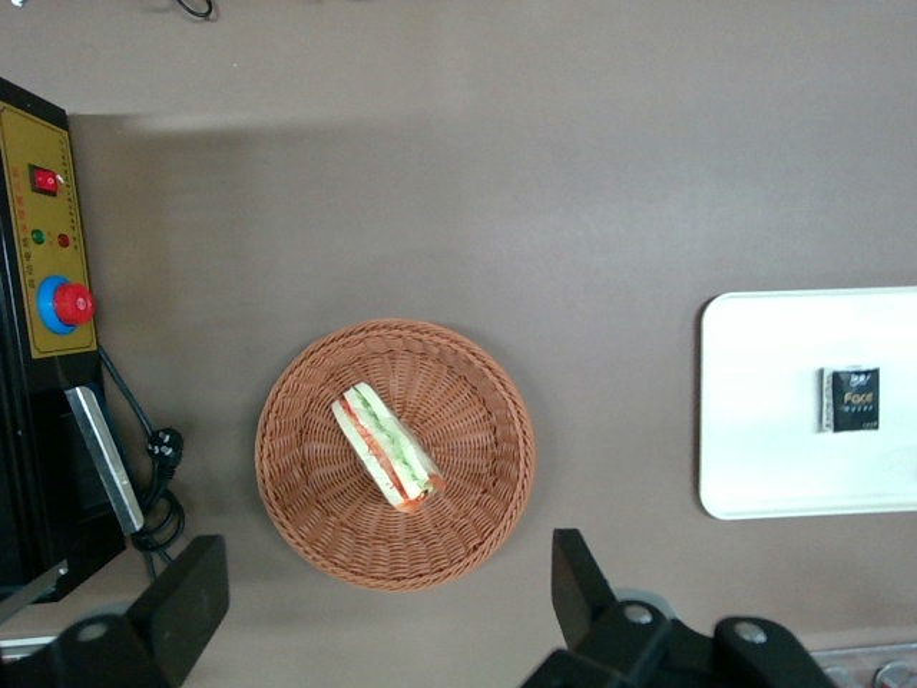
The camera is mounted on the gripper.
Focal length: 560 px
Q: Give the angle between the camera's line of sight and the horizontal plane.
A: ~85 degrees.
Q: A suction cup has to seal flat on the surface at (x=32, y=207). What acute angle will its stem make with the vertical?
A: ~87 degrees.
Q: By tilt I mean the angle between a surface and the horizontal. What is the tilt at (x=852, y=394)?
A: ~2 degrees.
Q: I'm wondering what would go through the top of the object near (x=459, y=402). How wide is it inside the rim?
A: ~275 mm.
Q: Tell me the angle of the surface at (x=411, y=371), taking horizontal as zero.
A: ~6 degrees.
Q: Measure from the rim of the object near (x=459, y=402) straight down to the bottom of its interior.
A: ~46 mm.
